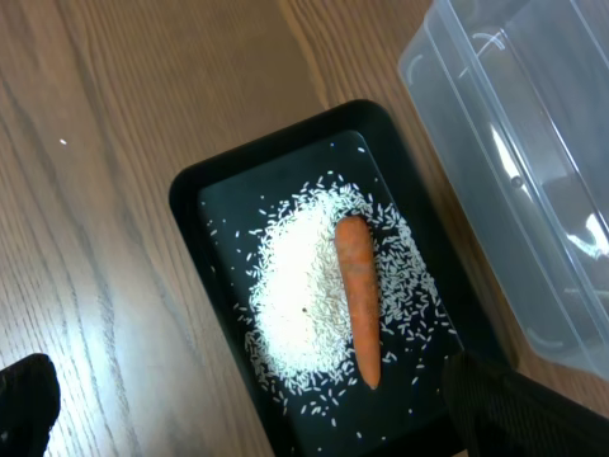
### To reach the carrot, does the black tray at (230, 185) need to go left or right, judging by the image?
right

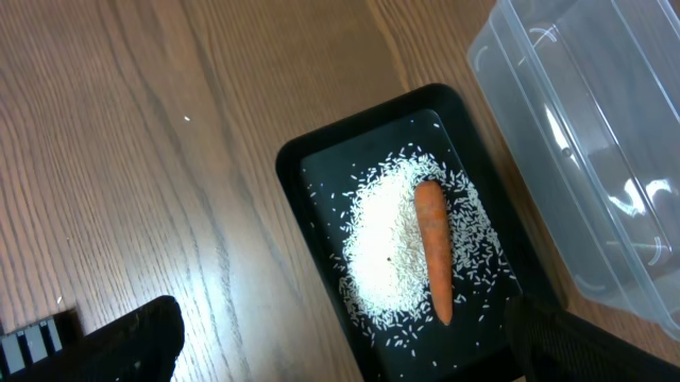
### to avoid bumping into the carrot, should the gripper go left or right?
left

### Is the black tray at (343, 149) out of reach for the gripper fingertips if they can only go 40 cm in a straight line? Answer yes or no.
no

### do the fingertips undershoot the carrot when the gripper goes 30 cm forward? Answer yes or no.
no

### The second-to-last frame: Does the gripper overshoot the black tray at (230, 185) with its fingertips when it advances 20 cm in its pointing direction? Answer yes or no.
no

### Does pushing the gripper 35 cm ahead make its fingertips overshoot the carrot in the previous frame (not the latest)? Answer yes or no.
yes

